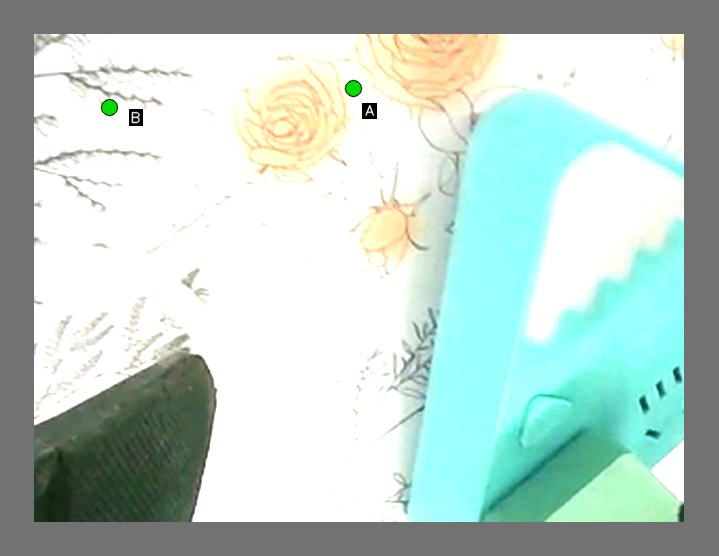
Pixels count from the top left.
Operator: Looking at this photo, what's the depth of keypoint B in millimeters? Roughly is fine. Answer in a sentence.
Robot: The photo places keypoint B at a depth of 184 mm.
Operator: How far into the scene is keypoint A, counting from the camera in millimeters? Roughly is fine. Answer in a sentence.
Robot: Seen from the camera, keypoint A lies at a depth of 202 mm.
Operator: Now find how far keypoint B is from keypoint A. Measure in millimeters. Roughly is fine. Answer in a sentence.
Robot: The real-world distance between keypoint A and keypoint B is approximately 55 mm.
